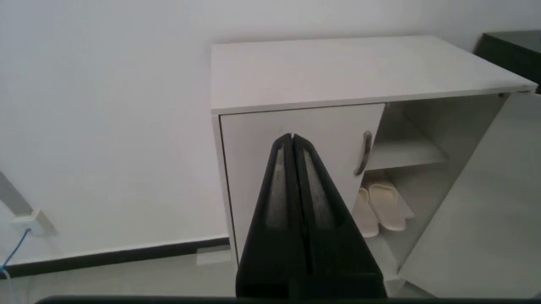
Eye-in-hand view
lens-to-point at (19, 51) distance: 59.2 centimeters
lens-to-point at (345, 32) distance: 67.7 centimeters
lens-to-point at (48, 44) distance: 59.1 centimeters
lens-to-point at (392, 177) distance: 95.1 centimeters
